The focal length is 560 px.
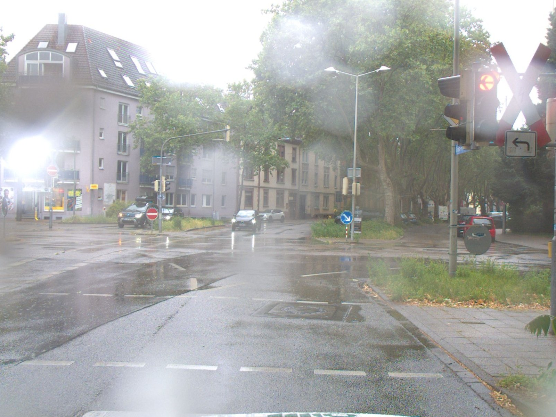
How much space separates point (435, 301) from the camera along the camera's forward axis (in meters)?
9.19

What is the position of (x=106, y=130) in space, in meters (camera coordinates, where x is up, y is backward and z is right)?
(7.22, -54.23, -16.55)

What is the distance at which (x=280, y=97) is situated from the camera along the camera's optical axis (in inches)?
1465

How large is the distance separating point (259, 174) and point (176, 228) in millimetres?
42825

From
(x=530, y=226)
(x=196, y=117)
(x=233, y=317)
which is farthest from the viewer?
(x=196, y=117)

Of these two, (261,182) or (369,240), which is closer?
(369,240)

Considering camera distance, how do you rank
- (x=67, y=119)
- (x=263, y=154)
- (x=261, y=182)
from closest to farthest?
(x=67, y=119)
(x=263, y=154)
(x=261, y=182)

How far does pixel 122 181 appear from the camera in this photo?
2215 inches

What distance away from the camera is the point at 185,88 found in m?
53.7

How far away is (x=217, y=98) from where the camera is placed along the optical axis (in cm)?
5557

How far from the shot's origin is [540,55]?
275 inches

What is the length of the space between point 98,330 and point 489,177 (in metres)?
5.18

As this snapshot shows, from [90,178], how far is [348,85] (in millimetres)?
28437

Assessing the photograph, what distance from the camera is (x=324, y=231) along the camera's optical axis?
107ft

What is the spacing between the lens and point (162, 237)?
29971 millimetres

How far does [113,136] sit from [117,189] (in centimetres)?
504

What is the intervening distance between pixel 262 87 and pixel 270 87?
929 mm

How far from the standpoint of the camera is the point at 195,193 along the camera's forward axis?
2596 inches

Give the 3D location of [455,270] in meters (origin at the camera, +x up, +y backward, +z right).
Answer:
(-1.19, -11.22, 3.55)

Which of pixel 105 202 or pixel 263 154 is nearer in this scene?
pixel 105 202

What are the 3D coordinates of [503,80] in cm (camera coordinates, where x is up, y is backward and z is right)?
(153, -702, 283)

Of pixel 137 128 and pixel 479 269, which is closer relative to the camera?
pixel 479 269

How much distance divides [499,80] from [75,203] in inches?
2000
